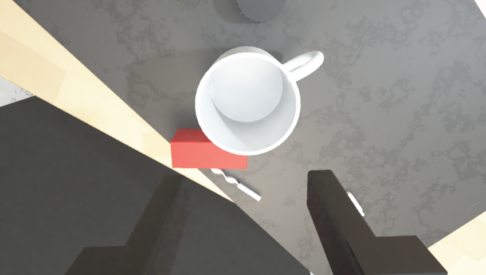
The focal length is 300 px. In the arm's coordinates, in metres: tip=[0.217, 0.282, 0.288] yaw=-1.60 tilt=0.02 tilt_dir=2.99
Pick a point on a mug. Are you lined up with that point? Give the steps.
Mug: at (251, 99)
Where the gripper would land: (244, 100)
Offset right in the picture: about 0.008 m
Offset up in the picture: about 0.000 m
Picture right, in the arm's axes = (cos(yaw), sin(yaw)) = (cos(-1.60), sin(-1.60)) = (-0.029, -1.000)
Picture up, in the arm's axes = (-sin(yaw), cos(yaw)) = (1.000, -0.029)
Move = offset right * picture right + offset up * picture up = 0.008 * (-0.029, -1.000) + 0.000 * (1.000, -0.029) = (0.000, -0.008) m
Goal = tip + move = (0.217, 0.282) + (0.000, -0.008) = (0.217, 0.274) m
Distance to move = sqrt(0.000^2 + (-0.008)^2) = 0.008 m
Lined up (within 0.02 m)? 0.008 < 0.02, so yes
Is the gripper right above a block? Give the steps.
Block: at (201, 152)
Where the gripper would land: (244, 100)
Offset right in the picture: about -0.049 m
Offset up in the picture: about -0.047 m
Picture right, in the arm's axes = (cos(yaw), sin(yaw)) = (cos(-1.60), sin(-1.60)) = (-0.029, -1.000)
Picture up, in the arm's axes = (-sin(yaw), cos(yaw)) = (1.000, -0.029)
Move = offset right * picture right + offset up * picture up = -0.049 * (-0.029, -1.000) + (-0.047) * (1.000, -0.029) = (-0.046, 0.050) m
Goal = tip + move = (0.217, 0.282) + (-0.046, 0.050) = (0.171, 0.332) m
Distance to move = sqrt((-0.046)^2 + 0.050^2) = 0.068 m
Lined up (within 0.02 m)? 0.068 >= 0.02, so no
